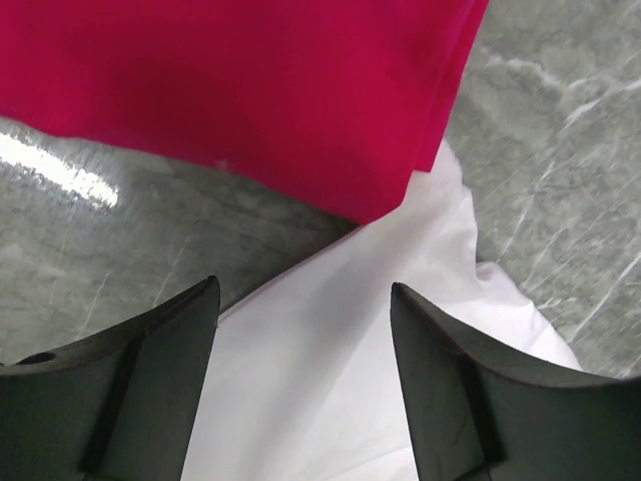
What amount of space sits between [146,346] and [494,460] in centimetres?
7.4

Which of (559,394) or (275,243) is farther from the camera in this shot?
(275,243)

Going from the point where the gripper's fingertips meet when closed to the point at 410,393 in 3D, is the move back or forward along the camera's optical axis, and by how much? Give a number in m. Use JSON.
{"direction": "back", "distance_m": 0.031}

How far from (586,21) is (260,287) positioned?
198 millimetres

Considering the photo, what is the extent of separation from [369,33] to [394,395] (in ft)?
0.707

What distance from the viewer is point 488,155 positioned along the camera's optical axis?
0.649 ft

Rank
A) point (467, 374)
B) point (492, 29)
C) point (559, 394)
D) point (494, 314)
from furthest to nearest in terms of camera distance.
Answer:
1. point (494, 314)
2. point (492, 29)
3. point (467, 374)
4. point (559, 394)

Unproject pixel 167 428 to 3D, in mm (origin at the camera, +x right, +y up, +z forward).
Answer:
(-40, -48, 102)

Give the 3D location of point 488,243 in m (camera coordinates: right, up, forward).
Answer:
(0.097, 0.000, 0.225)

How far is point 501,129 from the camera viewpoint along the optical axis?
193 mm

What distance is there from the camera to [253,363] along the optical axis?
0.209 meters

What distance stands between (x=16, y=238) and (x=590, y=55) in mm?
267

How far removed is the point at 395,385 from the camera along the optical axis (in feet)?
0.833

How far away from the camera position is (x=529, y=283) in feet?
0.828

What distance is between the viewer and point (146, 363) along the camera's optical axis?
8.9 centimetres

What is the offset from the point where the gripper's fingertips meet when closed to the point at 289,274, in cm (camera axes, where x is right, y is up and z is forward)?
(-0.8, 0.3, 4.1)

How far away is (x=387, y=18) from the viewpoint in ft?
0.435

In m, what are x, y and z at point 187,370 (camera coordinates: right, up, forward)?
(-0.039, -0.038, 0.116)

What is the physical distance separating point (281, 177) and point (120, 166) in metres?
0.062

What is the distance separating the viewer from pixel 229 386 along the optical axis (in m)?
0.211

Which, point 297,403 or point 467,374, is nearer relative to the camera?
point 467,374

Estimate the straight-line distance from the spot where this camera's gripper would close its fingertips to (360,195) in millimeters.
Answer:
42

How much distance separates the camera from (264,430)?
0.235m

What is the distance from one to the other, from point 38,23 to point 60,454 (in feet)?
0.351

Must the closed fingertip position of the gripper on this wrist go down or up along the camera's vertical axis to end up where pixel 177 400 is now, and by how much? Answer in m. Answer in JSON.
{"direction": "down", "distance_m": 0.026}

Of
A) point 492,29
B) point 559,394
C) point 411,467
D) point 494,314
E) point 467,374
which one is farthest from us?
point 411,467
